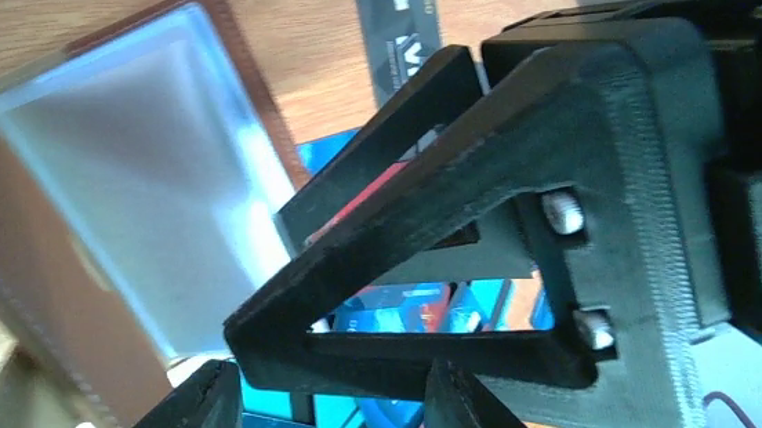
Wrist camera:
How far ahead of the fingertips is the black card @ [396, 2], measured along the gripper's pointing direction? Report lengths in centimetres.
19.2 cm
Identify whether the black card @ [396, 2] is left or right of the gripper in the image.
right
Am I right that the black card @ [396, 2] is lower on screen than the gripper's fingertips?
no
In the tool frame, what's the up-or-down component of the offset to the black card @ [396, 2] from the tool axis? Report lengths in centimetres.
4.5 cm up
